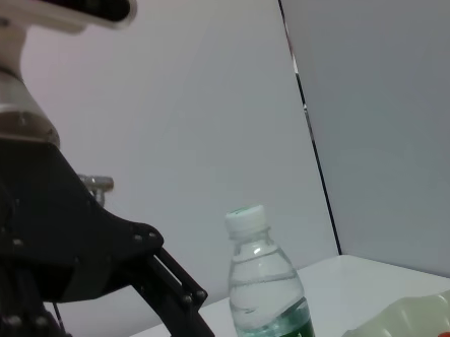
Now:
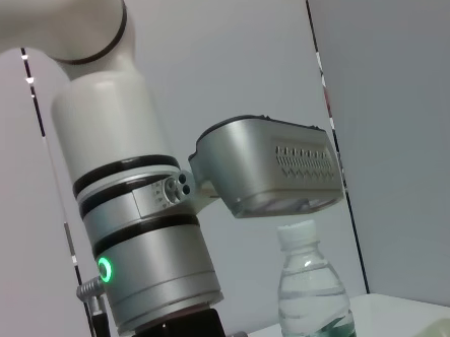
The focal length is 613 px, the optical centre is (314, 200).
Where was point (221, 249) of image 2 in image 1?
[186, 217]
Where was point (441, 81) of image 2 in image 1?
[406, 39]
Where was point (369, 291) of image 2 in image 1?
[341, 253]
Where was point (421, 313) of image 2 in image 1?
[390, 278]
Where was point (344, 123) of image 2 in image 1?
[311, 80]
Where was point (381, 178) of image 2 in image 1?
[349, 139]
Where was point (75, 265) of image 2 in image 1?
hidden
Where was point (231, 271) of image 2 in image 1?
[197, 239]
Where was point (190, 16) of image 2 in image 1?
out of view
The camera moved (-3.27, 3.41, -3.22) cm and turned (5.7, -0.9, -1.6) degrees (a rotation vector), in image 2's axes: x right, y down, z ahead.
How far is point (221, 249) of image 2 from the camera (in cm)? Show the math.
In image 1: (186, 217)
Lens distortion: small
With the camera's turn undone = (186, 217) rotated by (-5.7, 0.9, 1.6) degrees = (194, 275)
Shift in x = 194 − 221 = -27 px
Pixels from centre = 194 − 314 = -120 px
Depth = (focal length × move right − pixels from centre × move ahead) ÷ shift = (613 × (-3.27) − (-120) × (-3.22)) ÷ (-27) = (-2004.51 − 386.4) ÷ (-27) = -2390.91 ÷ (-27) = 88.6 cm
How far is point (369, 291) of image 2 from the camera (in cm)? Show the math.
In image 1: (341, 253)
Lens distortion: small
With the camera's turn undone = (341, 253) rotated by (-5.7, 0.9, 1.6) degrees = (349, 316)
Shift in y = 316 − 291 = 25 px
Pixels from centre = 316 − 200 = 116 px
Depth = (focal length × move down − pixels from centre × move ahead) ÷ shift = (613 × 3.41 − 116 × (-3.22)) ÷ 25 = (2090.33 − (-373.52)) ÷ 25 = 2463.85 ÷ 25 = 98.6 cm
